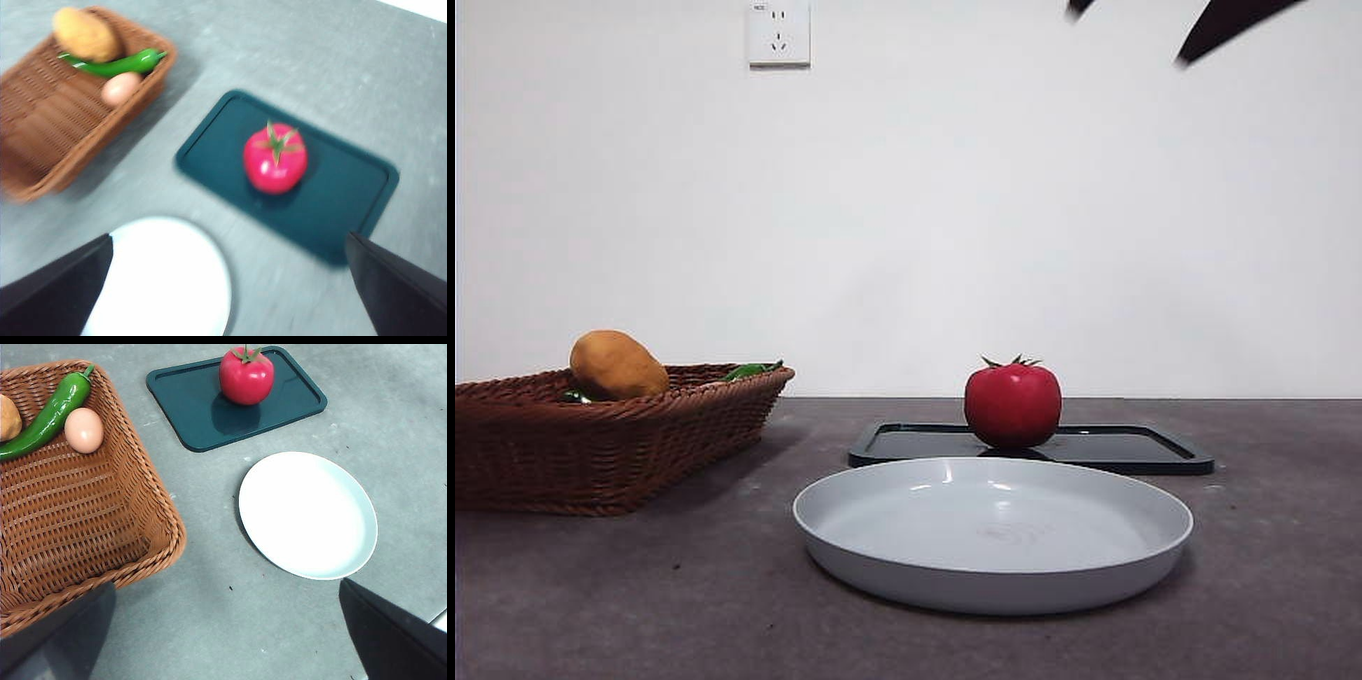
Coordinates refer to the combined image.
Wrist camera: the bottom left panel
Input: Does reaching the egg at [83, 429] mean moving the hand left or right?
Output: Going by the photo, left.
Input: In the wrist image, what vertical offset does the egg at [83, 429] have from the end effector's pointing axis?
Output: Nudge it 0.031 m up.
Input: Self-check: in my camera frame, up or down to aim at the green pepper at [48, 413]?
Output: Up, as the camera sees it.
Input: Sideways distance, fingertips to the green pepper at [48, 413]?
Output: That's 0.214 m left.
Input: I need the approach-axis distance from the fingertips to the green pepper at [48, 413].
Output: I'd say 0.288 m.
